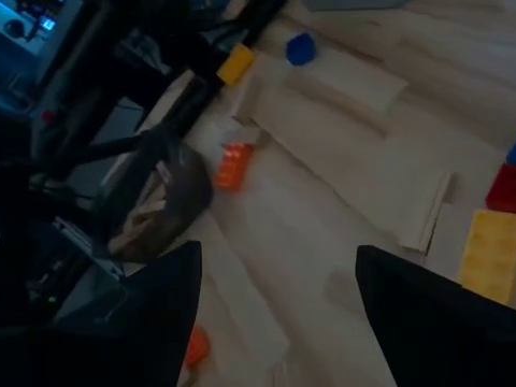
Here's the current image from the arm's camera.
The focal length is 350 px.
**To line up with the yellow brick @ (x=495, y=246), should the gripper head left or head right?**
Right.

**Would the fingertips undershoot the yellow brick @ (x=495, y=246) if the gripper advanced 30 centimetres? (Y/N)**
N.

